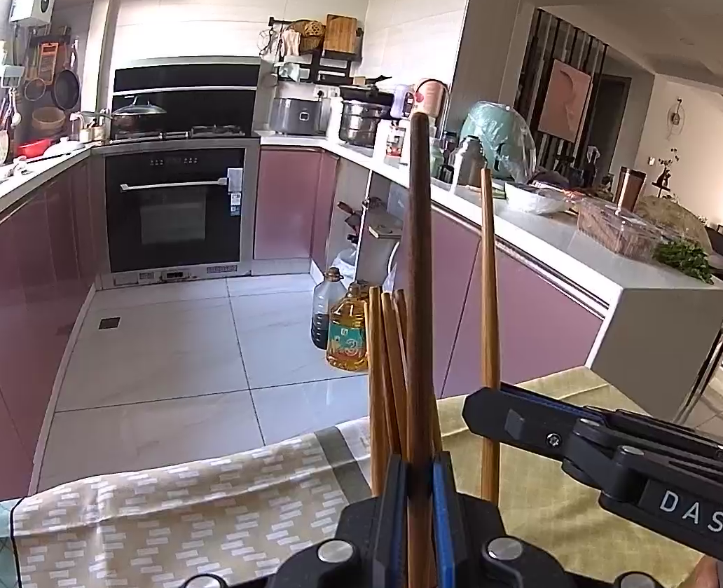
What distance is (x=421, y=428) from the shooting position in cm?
11.1

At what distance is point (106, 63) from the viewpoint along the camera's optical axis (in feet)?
6.521

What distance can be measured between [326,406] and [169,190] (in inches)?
55.00

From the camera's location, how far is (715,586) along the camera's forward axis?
0.092m

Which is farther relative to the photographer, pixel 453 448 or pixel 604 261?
pixel 604 261

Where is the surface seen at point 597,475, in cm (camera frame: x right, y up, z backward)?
(7.0, -5.2, -10.5)

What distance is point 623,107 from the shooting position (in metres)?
3.574

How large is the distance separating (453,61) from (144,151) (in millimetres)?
1508

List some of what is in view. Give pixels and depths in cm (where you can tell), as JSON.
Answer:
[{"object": "oven", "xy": [176, 211], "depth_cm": 211.6}, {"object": "white counter", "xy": [589, 246]}, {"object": "dark brown chopstick", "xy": [417, 267], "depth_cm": 12.0}]

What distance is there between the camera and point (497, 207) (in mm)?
1049

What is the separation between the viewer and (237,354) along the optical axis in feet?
5.718

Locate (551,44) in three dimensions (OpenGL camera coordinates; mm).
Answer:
(1526, 2234, -3023)

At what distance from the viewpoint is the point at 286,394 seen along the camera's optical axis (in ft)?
5.081

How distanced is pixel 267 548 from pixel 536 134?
373.9cm

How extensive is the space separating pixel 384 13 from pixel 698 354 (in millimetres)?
2411

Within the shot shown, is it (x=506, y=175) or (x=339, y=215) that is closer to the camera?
(x=506, y=175)

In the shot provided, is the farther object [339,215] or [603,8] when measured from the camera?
[603,8]

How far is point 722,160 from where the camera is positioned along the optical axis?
162.19 inches
